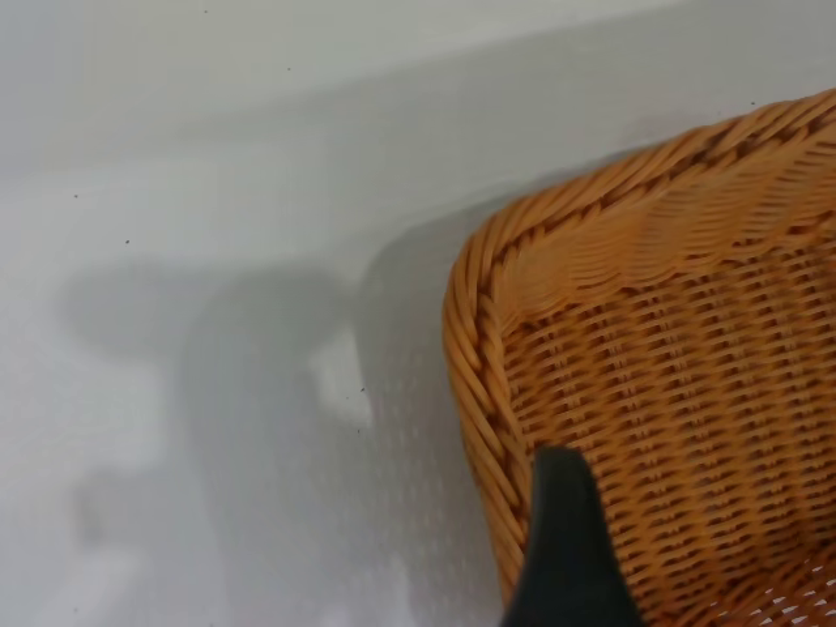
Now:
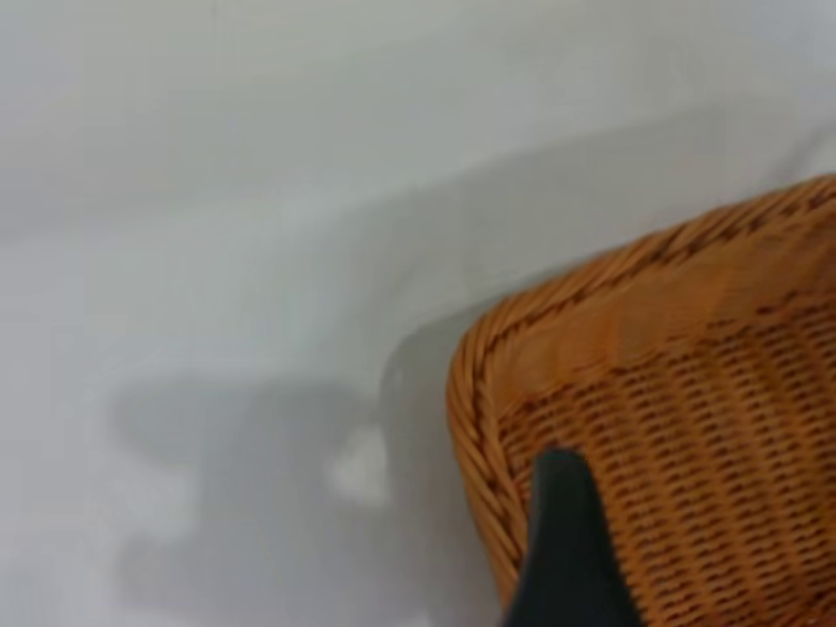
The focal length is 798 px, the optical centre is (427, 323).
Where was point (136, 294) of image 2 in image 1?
[73, 171]
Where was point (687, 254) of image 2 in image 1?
[736, 156]
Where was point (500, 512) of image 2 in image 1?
[500, 452]
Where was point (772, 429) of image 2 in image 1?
[792, 362]
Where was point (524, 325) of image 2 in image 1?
[540, 232]
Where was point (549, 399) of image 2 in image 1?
[550, 319]
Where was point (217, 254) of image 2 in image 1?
[171, 128]
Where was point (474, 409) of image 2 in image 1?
[477, 329]
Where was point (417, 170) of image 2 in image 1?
[413, 42]
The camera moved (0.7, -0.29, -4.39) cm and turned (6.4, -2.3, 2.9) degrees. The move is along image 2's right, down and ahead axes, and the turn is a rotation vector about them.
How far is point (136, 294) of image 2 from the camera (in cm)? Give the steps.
Same point in image 1: (73, 171)
Lens distortion: small
With the camera's turn undone = (73, 171) rotated by (-6.4, 2.3, -2.9) degrees = (110, 280)
Parallax in x = 110 − 136 = -26 px
Pixels from centre = 110 − 427 = -317 px
Depth = (focal length × move right − pixels from centre × move ahead) / parallax = (798 × 0.7 − (-317) × (-4.39)) / (-26) = (558.6 − 1391.63) / (-26) = -833.03 / (-26) = 32.0 cm
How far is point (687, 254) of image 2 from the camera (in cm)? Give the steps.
Same point in image 1: (736, 156)
Lens distortion: small
With the camera's turn undone = (736, 156) rotated by (-6.4, 2.3, -2.9) degrees = (761, 229)
Parallax in x = 761 − 687 = 74 px
Pixels from centre = 761 − 427 = 334 px
Depth = (focal length × move right − pixels from centre × move ahead) / parallax = (798 × 0.7 − 334 × (-4.39)) / 74 = (558.6 − (-1466.26)) / 74 = 2024.86 / 74 = 27.4 cm
